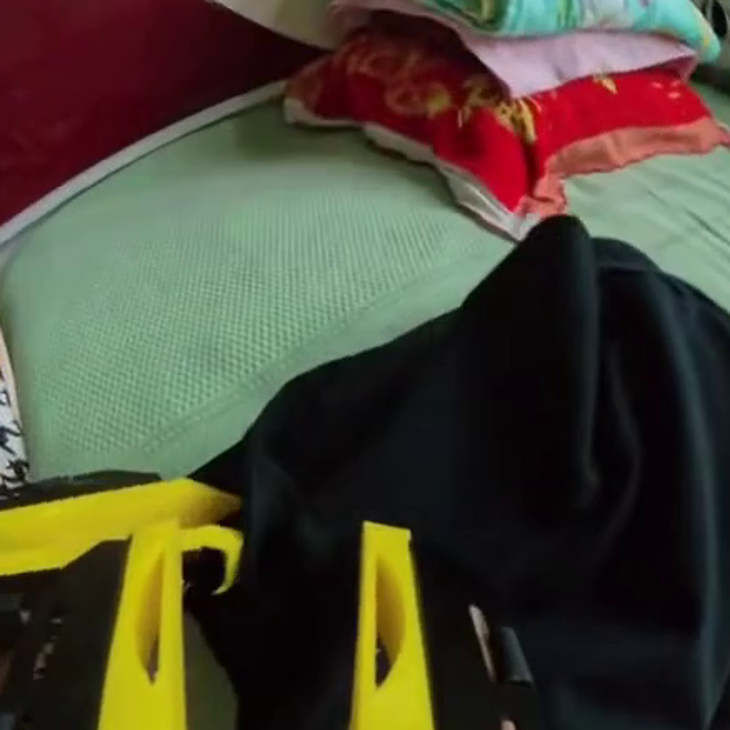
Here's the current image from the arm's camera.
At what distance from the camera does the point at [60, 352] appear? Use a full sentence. Measured from the camera, the point at [60, 352] is 48.3 cm away.
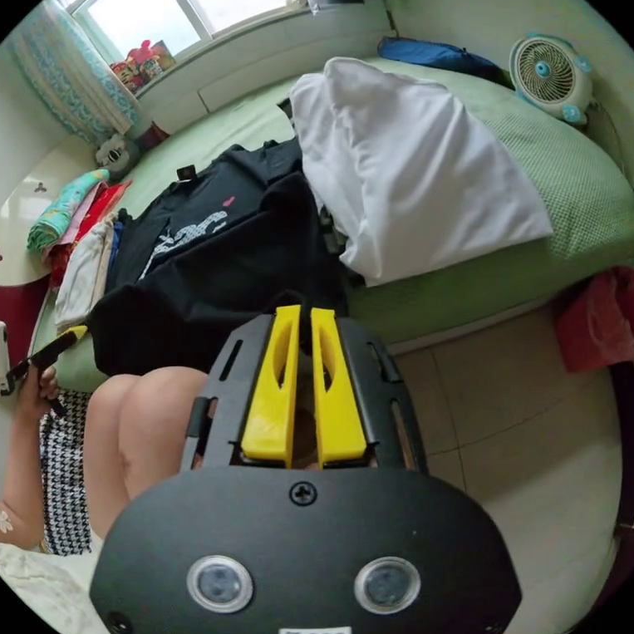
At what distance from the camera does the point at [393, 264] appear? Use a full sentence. Measured from the camera, the point at [393, 264] is 25.3 cm away.
